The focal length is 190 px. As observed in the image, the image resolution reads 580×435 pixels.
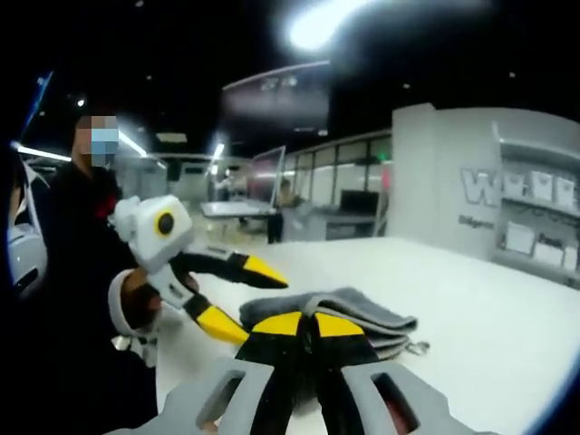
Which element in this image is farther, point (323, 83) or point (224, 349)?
point (323, 83)

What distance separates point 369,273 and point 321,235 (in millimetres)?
1883

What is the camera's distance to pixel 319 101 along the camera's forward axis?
61.4cm

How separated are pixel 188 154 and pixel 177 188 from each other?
0.99 m

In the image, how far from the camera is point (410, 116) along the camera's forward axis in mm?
2303

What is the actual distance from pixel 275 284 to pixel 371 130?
170.14 inches

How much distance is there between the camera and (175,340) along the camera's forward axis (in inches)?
7.06

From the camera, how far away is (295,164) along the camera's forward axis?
6077 millimetres

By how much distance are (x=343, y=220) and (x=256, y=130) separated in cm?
200.5

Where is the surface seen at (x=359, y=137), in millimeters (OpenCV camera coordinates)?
(1314, -2009, 3942)

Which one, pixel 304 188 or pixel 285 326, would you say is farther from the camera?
pixel 304 188

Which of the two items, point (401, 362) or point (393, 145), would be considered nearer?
point (401, 362)

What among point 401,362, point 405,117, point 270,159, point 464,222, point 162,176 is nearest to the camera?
point 401,362

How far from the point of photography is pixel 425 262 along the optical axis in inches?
24.78

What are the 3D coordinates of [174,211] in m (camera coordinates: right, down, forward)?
(-0.133, -0.014, 0.170)

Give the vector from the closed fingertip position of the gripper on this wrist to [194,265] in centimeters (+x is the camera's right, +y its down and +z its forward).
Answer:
(-13.8, -0.8, 7.1)

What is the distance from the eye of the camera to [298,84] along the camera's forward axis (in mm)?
631

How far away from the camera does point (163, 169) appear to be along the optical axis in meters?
3.97

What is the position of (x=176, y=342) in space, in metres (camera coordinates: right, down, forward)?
(-0.164, 0.153, 0.176)

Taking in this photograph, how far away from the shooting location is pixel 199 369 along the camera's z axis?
0.484 feet

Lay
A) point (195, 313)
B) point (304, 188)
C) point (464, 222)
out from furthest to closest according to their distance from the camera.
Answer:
1. point (304, 188)
2. point (464, 222)
3. point (195, 313)

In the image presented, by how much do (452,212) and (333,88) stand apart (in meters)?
2.43

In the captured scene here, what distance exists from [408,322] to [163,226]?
30.4 cm

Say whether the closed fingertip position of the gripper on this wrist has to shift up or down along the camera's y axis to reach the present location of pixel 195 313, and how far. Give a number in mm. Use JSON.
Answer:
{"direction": "down", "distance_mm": 24}

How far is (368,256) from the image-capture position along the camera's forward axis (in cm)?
67.9

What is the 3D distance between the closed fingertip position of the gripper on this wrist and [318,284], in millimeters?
311

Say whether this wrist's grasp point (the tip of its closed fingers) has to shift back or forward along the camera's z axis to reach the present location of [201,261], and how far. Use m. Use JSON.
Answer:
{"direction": "forward", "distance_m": 0.069}
